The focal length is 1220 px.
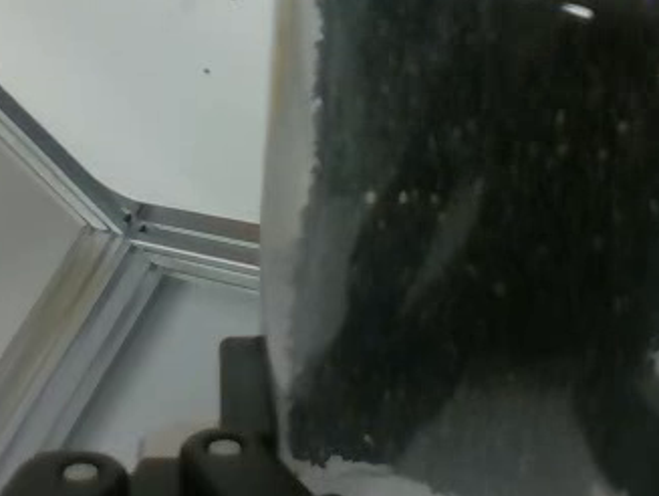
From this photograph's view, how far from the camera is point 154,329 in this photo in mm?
1033

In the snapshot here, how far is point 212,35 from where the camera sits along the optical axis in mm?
551

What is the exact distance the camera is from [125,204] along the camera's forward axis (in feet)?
3.34

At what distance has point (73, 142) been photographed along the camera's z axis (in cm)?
76.6

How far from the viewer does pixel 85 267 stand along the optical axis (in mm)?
1024

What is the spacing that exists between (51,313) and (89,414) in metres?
0.09

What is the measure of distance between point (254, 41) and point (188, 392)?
495 mm

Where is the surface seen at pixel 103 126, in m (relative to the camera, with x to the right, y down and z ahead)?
(-0.135, -0.073, 0.717)

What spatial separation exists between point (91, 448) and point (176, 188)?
0.33m

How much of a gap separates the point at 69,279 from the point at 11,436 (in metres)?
0.14

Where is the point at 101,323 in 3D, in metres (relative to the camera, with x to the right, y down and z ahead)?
(-0.191, 0.064, 1.015)

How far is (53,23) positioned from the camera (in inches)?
24.53

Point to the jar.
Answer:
(549, 95)

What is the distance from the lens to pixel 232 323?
994 mm

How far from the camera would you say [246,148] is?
0.65 m
